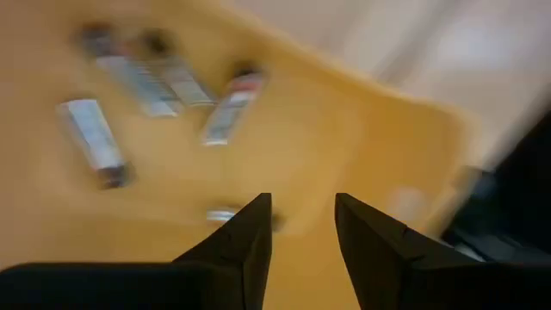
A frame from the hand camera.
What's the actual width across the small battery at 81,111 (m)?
0.018 m
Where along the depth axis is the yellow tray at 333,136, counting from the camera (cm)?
20.3 cm
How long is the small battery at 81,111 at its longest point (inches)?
2.1 in
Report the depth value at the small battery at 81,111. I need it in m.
0.141 m
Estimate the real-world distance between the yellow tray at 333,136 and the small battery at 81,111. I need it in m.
0.154 m
